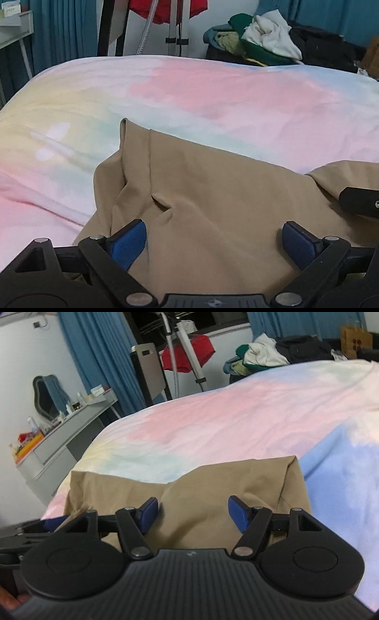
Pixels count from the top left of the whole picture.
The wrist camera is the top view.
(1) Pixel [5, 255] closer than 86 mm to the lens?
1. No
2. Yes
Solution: 1
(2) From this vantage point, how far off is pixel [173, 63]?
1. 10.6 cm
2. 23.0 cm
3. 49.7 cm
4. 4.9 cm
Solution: 3
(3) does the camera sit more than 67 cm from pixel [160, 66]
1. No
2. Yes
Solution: 1
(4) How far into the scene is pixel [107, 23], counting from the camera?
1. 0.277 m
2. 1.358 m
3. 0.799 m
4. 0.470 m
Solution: 3
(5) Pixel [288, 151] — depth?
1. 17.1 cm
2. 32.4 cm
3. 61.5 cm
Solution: 2
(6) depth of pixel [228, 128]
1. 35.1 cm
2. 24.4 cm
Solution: 1
